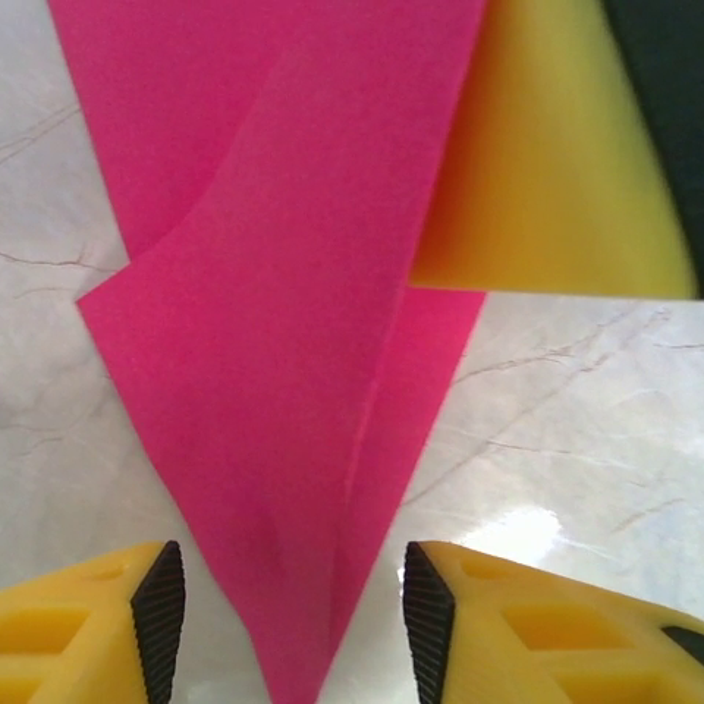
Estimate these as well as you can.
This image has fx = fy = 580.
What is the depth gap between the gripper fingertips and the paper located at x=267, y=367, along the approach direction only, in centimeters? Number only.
1.5
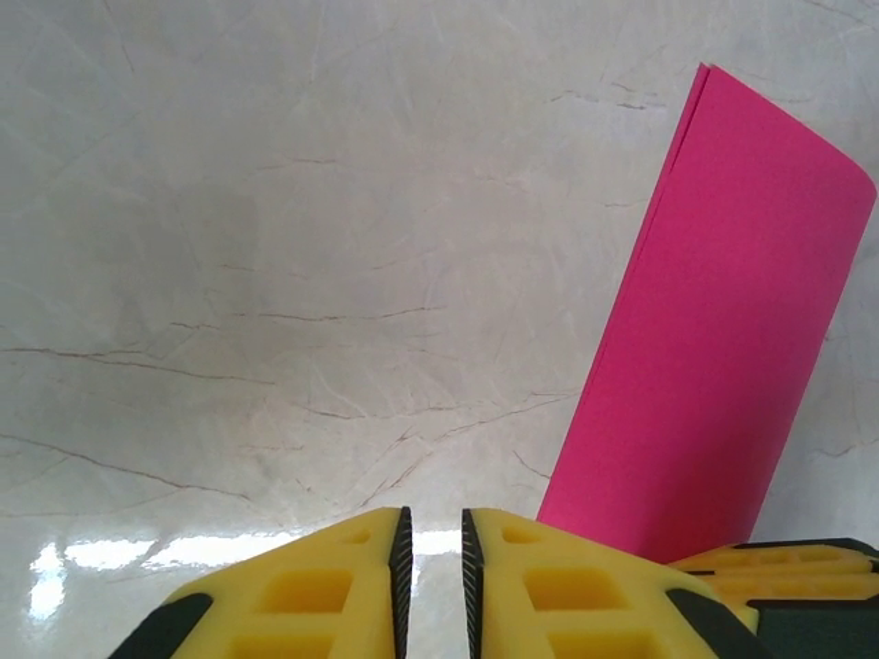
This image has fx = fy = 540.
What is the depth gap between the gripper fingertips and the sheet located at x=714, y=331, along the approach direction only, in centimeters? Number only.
9.1
